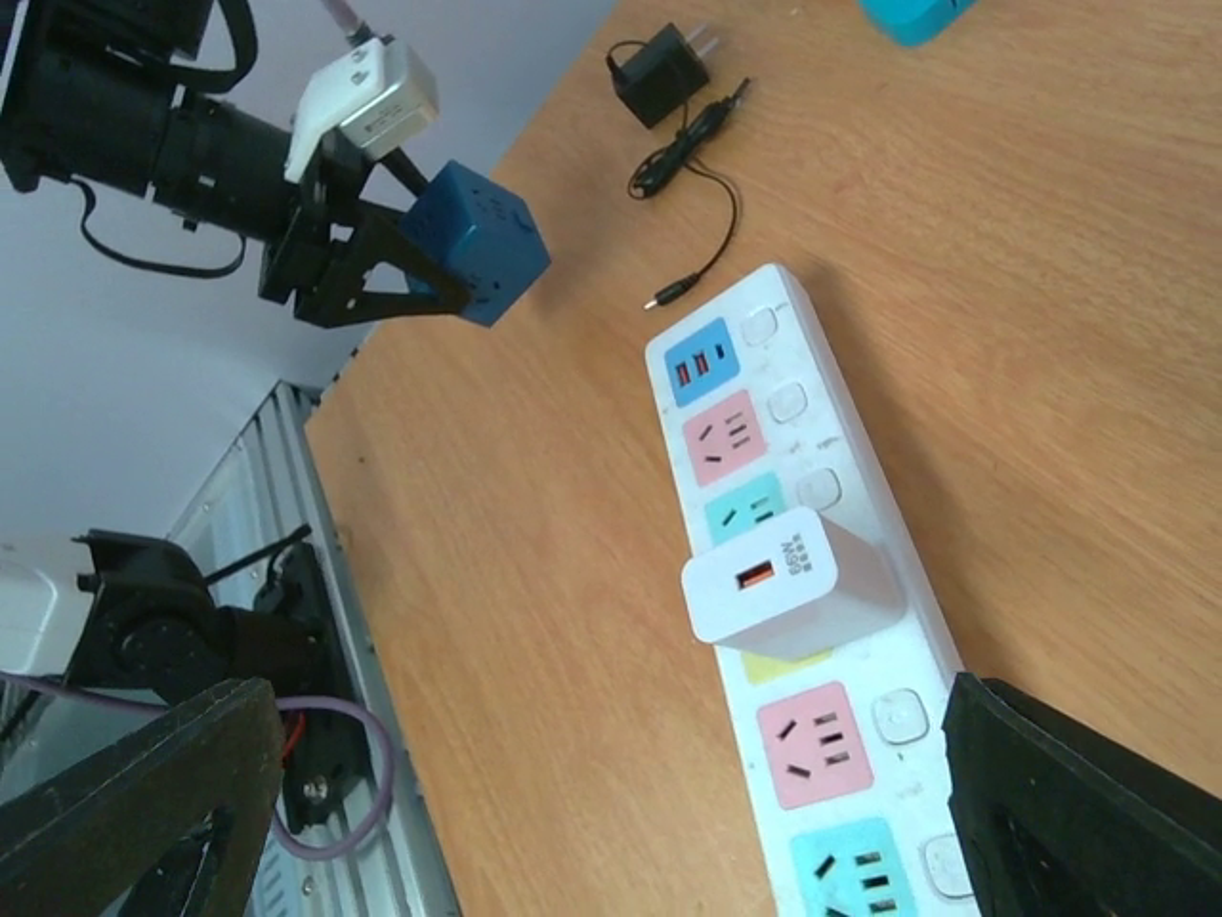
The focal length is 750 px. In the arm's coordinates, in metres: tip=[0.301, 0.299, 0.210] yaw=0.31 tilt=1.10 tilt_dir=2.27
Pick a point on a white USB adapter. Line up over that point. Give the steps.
White USB adapter: at (795, 587)
Going straight down, the gripper lands at: (998, 812)
Gap right in the picture ≈ -0.022 m
Gap up in the picture ≈ 0.054 m
Picture right, in the arm's axes = (cos(yaw), sin(yaw)) = (cos(0.31), sin(0.31)) = (0.952, 0.305)
Picture up, in the arm's axes = (-sin(yaw), cos(yaw)) = (-0.305, 0.952)
Move = gap right × picture right + gap up × picture up = -0.022 × (0.952, 0.305) + 0.054 × (-0.305, 0.952) = (-0.037, 0.045) m
New position = tip + move = (0.301, 0.299) + (-0.037, 0.045) = (0.264, 0.344) m
Length of the move = √((-0.037)² + 0.045²) = 0.058 m
Lined up to begin with (within 0.02 m)? 0.058 ≥ 0.02, so no
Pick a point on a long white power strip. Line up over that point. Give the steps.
Long white power strip: at (837, 730)
Going straight down, the gripper lands at: (998, 812)
Gap right in the picture ≈ -0.036 m
Gap up in the picture ≈ 0.024 m
Picture right, in the arm's axes = (cos(yaw), sin(yaw)) = (cos(0.31), sin(0.31)) = (0.952, 0.305)
Picture up, in the arm's axes = (-sin(yaw), cos(yaw)) = (-0.305, 0.952)
Move = gap right × picture right + gap up × picture up = -0.036 × (0.952, 0.305) + 0.024 × (-0.305, 0.952) = (-0.042, 0.012) m
New position = tip + move = (0.301, 0.299) + (-0.042, 0.012) = (0.259, 0.311) m
Length of the move = √((-0.042)² + 0.012²) = 0.044 m
Lined up to begin with (within 0.02 m)? 0.044 ≥ 0.02, so no
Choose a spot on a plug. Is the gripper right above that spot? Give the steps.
Plug: at (663, 75)
Going straight down, the gripper lands at: (998, 812)
Gap right in the picture ≈ -0.083 m
Gap up in the picture ≈ 0.401 m
Picture right, in the arm's axes = (cos(yaw), sin(yaw)) = (cos(0.31), sin(0.31)) = (0.952, 0.305)
Picture up, in the arm's axes = (-sin(yaw), cos(yaw)) = (-0.305, 0.952)
Move = gap right × picture right + gap up × picture up = -0.083 × (0.952, 0.305) + 0.401 × (-0.305, 0.952) = (-0.201, 0.356) m
New position = tip + move = (0.301, 0.299) + (-0.201, 0.356) = (0.100, 0.655) m
Length of the move = √((-0.201)² + 0.356²) = 0.409 m
Lined up (within 0.02 m)? 0.409 ≥ 0.02, so no
